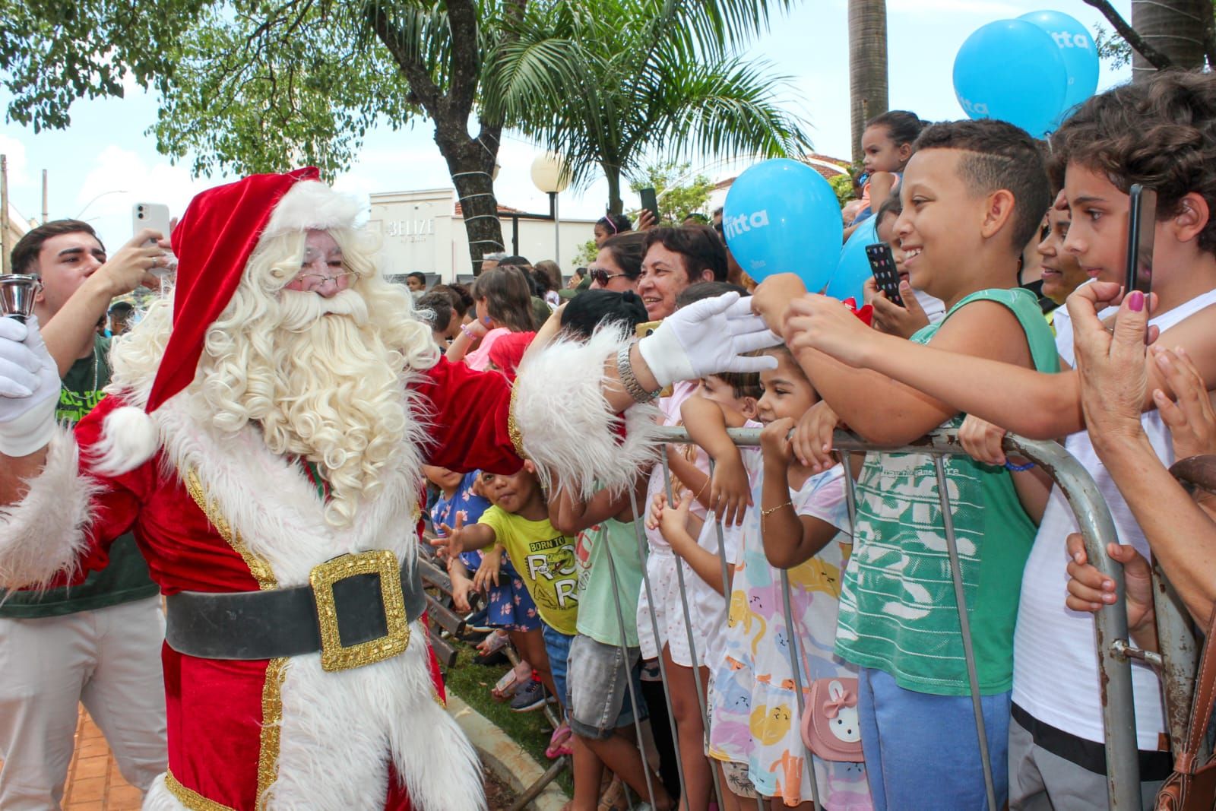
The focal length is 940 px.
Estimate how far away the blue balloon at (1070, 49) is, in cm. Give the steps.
Endpoints: (1041, 10), (1082, 102)
True span: about 34.8 cm
Span in the image = sqrt((1082 - 1041)^2 + (102 - 10)^2) = 101 px
Distance from the camera = focal length * true span / span in the image = 940 * 34.8 / 101 = 323.9 cm
